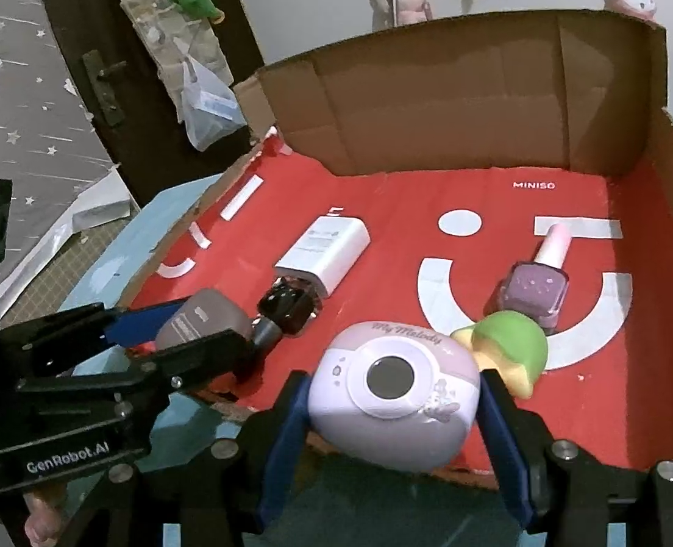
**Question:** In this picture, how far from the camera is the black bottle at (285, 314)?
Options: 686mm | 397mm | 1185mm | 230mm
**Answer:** 230mm

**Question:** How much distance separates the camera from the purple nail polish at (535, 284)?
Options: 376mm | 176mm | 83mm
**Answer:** 176mm

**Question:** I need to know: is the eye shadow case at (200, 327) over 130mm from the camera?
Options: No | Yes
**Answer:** Yes

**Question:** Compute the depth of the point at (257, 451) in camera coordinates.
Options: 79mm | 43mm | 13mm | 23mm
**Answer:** 79mm

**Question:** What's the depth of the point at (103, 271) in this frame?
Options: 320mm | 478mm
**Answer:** 478mm

